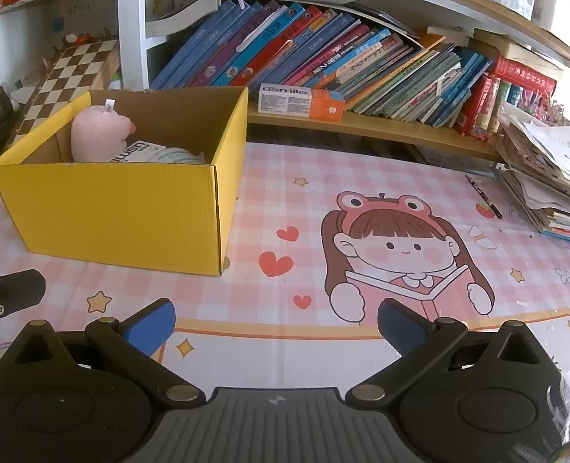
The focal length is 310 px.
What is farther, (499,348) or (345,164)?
(345,164)

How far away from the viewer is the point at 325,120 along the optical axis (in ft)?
1.688

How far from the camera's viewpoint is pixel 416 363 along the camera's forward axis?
0.066 metres

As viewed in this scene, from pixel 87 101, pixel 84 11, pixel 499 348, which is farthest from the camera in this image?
pixel 84 11

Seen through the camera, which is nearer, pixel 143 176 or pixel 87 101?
pixel 143 176

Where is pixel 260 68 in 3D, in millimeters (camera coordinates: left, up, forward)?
(43, 289, 506)

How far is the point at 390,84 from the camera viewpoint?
0.519 metres

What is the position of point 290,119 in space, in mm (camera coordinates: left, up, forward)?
(-10, 187, 505)

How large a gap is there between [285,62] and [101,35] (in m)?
0.463

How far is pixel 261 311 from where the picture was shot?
27.2 centimetres

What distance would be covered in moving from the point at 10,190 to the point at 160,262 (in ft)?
0.574

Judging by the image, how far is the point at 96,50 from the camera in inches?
17.00

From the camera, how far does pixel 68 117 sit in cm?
32.0

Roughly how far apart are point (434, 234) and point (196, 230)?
295 millimetres

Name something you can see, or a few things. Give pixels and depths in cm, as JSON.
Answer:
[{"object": "pen", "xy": [484, 196], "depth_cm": 46.8}, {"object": "yellow box", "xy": [125, 215], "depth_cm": 24.1}]

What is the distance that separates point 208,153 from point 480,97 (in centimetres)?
54.2

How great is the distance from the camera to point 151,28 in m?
0.407

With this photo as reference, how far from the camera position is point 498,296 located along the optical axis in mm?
306
